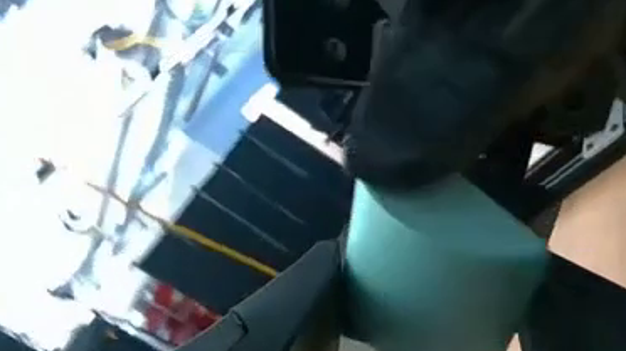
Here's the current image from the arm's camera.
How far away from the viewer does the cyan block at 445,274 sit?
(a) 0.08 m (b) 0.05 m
a
